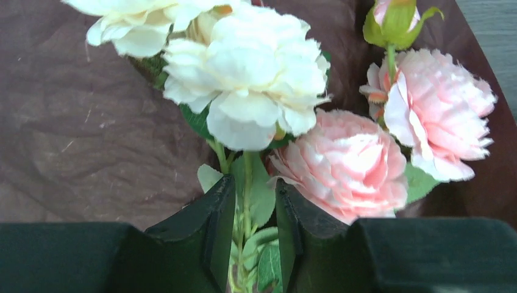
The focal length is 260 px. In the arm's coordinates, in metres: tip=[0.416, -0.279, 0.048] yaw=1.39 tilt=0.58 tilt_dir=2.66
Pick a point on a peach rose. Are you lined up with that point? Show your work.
Peach rose: at (440, 101)
Where the gripper would land: (253, 178)
Offset right in the picture ≈ 0.084 m
Offset up in the picture ≈ 0.046 m
Picture right, in the arm's axes = (cos(yaw), sin(yaw)) = (cos(1.39), sin(1.39)) = (0.180, 0.984)
Picture up, in the arm's axes = (-sin(yaw), cos(yaw)) = (-0.984, 0.180)
Move = offset right * picture right + offset up * picture up = 0.084 * (0.180, 0.984) + 0.046 * (-0.984, 0.180) = (-0.030, 0.091) m
Goal = tip + move = (0.416, -0.279) + (-0.030, 0.091) = (0.386, -0.188) m
Distance to move = sqrt((-0.030)^2 + 0.091^2) = 0.096 m
Lined up (within 0.02 m)? 0.096 >= 0.02, so no
